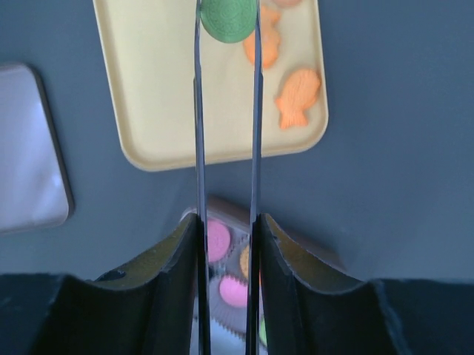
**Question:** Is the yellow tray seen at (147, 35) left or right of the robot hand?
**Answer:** left

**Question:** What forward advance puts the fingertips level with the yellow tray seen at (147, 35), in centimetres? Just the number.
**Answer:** 23.3

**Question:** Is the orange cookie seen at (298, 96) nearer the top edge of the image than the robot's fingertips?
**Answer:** Yes

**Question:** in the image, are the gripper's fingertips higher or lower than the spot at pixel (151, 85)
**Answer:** Lower

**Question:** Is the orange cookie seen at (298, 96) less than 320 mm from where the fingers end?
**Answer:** Yes

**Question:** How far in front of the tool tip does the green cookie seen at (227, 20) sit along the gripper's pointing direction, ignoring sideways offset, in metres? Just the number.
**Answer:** 0.106

